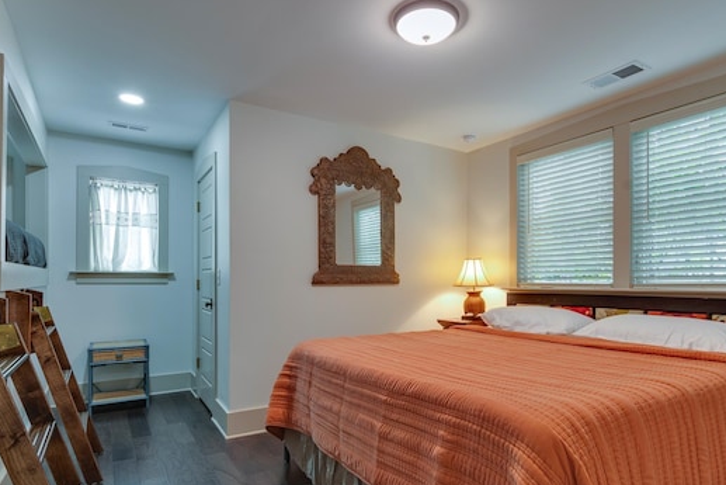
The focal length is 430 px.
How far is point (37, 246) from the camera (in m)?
2.918
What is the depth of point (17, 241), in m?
2.381
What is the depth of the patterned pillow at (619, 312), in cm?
317.0
